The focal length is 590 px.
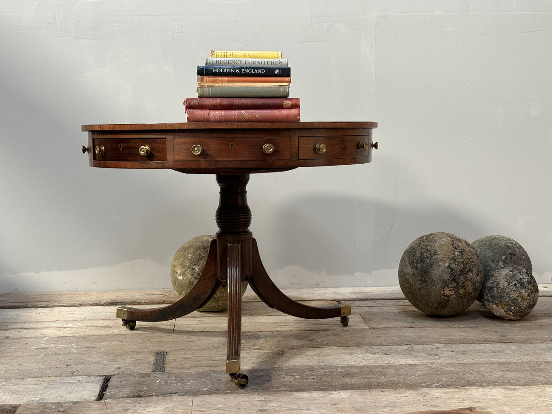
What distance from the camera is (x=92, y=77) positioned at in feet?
9.61

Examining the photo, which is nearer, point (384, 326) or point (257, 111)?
point (257, 111)

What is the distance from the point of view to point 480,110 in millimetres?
3057

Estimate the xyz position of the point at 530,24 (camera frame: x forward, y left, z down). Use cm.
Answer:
(302, -131, -94)

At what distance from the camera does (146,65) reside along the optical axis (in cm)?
293

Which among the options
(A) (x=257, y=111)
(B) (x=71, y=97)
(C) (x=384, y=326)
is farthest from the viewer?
(B) (x=71, y=97)

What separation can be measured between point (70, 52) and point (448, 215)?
2115 millimetres

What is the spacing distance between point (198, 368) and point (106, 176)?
1351mm

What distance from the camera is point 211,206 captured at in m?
3.05

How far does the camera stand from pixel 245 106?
177 cm

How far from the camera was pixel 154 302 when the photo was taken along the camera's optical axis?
285 cm

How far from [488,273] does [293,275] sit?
1.00 meters

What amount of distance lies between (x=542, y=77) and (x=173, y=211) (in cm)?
204

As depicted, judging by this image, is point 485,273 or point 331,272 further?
point 331,272

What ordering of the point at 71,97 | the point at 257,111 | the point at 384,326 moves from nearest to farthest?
the point at 257,111
the point at 384,326
the point at 71,97

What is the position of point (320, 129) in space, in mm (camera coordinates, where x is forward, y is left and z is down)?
(1761, -133, -231)

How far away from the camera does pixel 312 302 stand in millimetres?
2861

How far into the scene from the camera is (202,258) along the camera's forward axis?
8.52 feet

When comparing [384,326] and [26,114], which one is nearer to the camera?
[384,326]

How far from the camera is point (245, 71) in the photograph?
181cm

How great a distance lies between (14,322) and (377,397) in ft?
5.42

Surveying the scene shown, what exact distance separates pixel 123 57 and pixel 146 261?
3.43 ft

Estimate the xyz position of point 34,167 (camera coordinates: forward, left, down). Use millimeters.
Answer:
(2975, 1224, -200)
